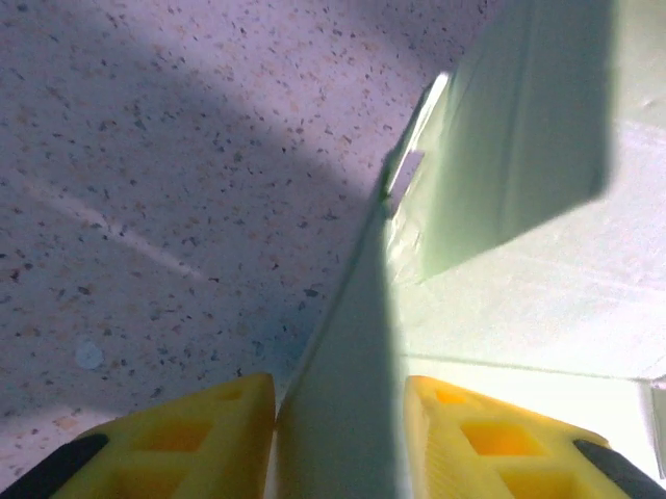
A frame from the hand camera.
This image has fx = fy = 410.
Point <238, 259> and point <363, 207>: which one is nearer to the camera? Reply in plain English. Point <238, 259> is nearer.
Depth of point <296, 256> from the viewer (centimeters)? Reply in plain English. I'd say 15.1 cm.
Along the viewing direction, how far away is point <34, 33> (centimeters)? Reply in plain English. About 14.1 cm from the camera.
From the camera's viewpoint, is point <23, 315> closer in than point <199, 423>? no
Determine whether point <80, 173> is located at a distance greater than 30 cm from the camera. no
